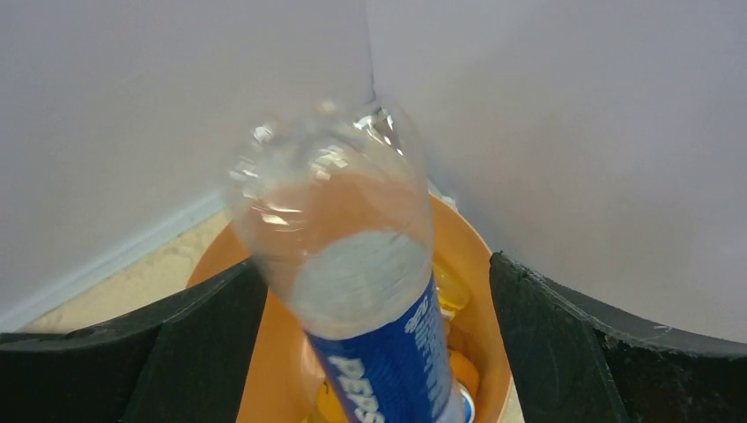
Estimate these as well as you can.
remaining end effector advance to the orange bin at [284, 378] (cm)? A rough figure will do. 6 centimeters.
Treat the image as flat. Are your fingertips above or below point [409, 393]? Above.
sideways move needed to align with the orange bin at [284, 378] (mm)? Left: 96 millimeters.
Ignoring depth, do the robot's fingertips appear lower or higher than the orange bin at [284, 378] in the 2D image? Higher.
